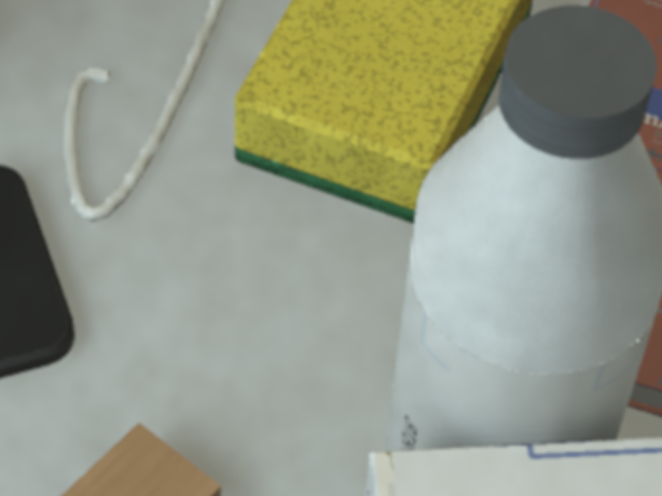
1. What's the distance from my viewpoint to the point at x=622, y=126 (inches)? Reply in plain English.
The camera is separated from the point at x=622, y=126 by 15.7 inches.
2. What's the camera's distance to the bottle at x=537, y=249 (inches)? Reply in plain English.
Measured from the camera, the bottle at x=537, y=249 is 16.5 inches away.
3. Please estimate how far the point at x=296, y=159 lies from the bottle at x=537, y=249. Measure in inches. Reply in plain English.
The vector from the point at x=296, y=159 to the bottle at x=537, y=249 has a length of 7.3 inches.
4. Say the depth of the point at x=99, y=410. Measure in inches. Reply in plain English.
Relative to the camera, the point at x=99, y=410 sits at a depth of 21.9 inches.
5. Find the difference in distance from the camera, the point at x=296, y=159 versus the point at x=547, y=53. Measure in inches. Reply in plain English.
The additional distance from the camera to the point at x=296, y=159, beyond the point at x=547, y=53, is 7.6 inches.
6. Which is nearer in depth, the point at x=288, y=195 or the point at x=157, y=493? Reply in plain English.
Comparing how far the point at x=288, y=195 and the point at x=157, y=493 are from the camera, the nearer is the point at x=157, y=493.
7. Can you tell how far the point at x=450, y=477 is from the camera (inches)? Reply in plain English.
Relative to the camera, the point at x=450, y=477 sits at a depth of 18.1 inches.
